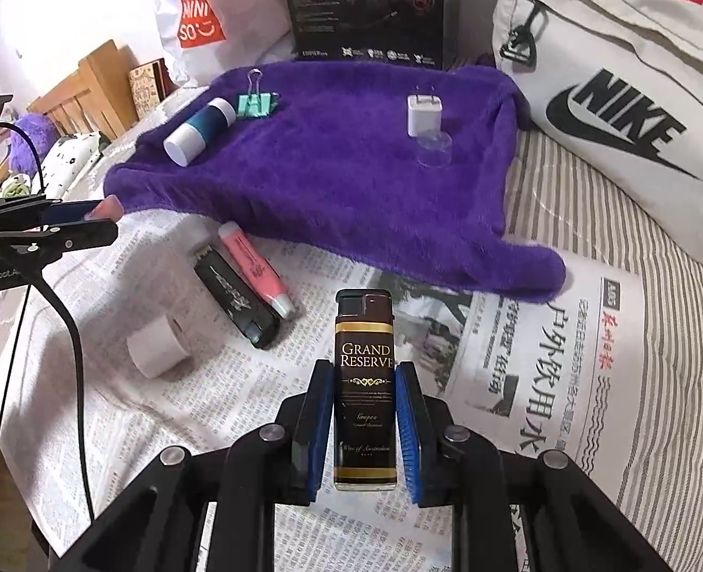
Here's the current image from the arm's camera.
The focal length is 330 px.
Prompt: Please compute the straight-line distance between point x=451, y=216 and point x=265, y=86. (in centimeters) Leave out the unit.
Response: 28.5

Prompt: Which has the larger distance to the camera, point x=451, y=216 or point x=460, y=346?
Response: point x=451, y=216

Prompt: I need to know which is nearer the camera, point x=594, y=133 or point x=265, y=86.
Response: point x=594, y=133

Prompt: Report the depth value at point x=220, y=337. (in centimeters) Leave out the unit.
Response: 18.7

Prompt: How far away from the viewer does point x=383, y=84 sit in centimeters? Leave out the unit.
Response: 28.5

